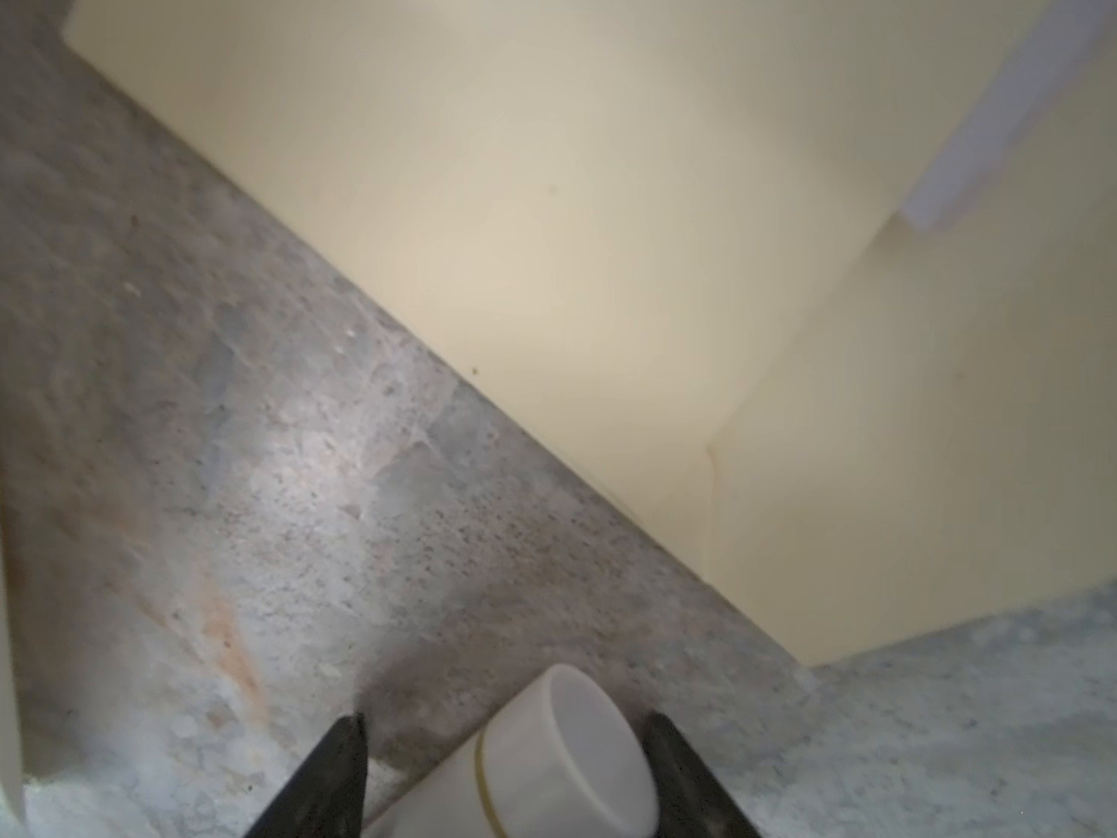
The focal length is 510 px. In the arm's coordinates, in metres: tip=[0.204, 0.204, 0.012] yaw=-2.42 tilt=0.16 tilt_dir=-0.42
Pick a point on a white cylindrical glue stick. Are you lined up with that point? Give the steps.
White cylindrical glue stick: at (564, 770)
Where the gripper would land: (484, 748)
Gap right in the picture ≈ 0.013 m
Gap up in the picture ≈ 0.016 m (as if seen from straight overhead; perspective puts the point's pixel below the landing spot)
Picture right, in the arm's axes = (cos(yaw), sin(yaw)) = (cos(-2.42), sin(-2.42)) = (-0.751, -0.661)
Picture up, in the arm's axes = (-sin(yaw), cos(yaw)) = (0.661, -0.751)
Move = gap right * picture right + gap up * picture up = 0.013 * (-0.751, -0.661) + 0.016 * (0.661, -0.751) = (0.001, -0.021) m
Target = tip + move = (0.204, 0.204) + (0.001, -0.021) = (0.205, 0.183) m
Length of the move = sqrt(0.001^2 + (-0.021)^2) = 0.021 m
Lined up (within 0.02 m)? 0.021 >= 0.02, so no
